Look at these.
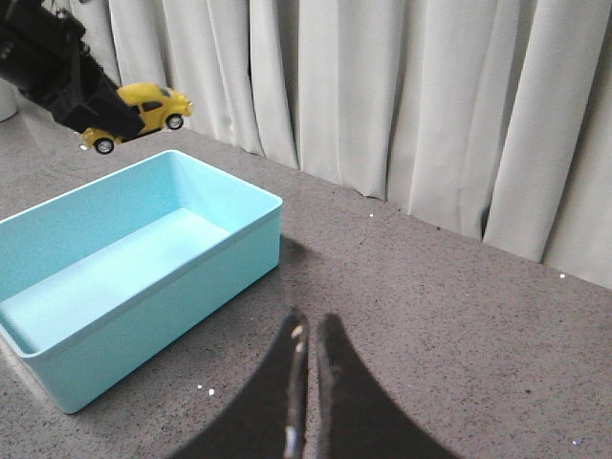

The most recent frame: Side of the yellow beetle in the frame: left.
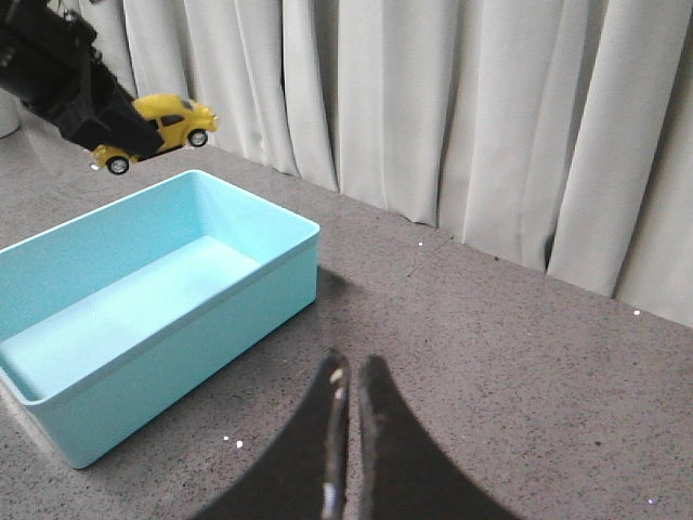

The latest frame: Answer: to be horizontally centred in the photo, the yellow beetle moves right.
